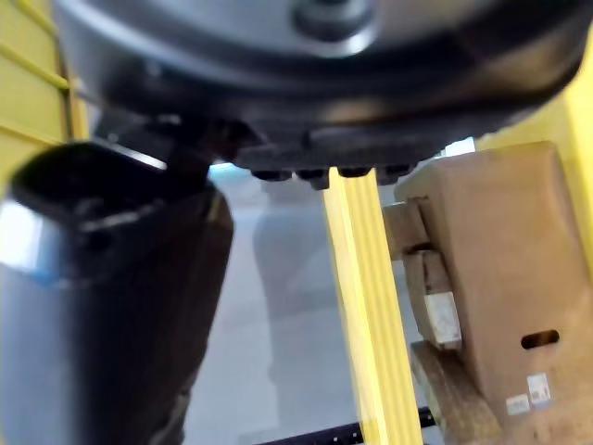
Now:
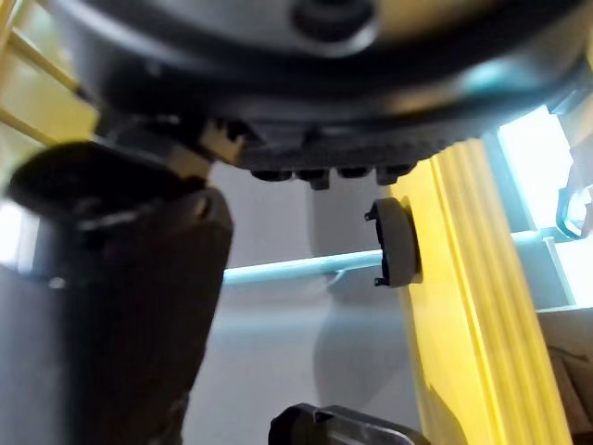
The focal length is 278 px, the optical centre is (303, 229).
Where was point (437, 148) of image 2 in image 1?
on the gripper
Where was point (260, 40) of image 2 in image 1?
moved
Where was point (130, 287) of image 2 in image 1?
on the gripper
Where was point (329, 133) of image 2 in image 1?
on the gripper
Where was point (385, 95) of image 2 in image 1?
on the gripper
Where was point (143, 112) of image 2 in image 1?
on the gripper
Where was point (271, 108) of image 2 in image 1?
on the gripper
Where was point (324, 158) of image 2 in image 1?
on the gripper
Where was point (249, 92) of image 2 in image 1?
on the gripper
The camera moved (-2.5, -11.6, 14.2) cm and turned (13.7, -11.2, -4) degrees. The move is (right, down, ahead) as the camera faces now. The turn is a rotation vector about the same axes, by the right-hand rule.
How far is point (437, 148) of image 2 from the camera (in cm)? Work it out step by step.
Match in image 1: it moves with the camera, so can't triangulate
Depth by eye ≈ 6.9 cm
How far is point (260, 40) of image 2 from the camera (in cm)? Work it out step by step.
Match in image 1: it moved, so can't triangulate
Depth by eye ≈ 4.4 cm
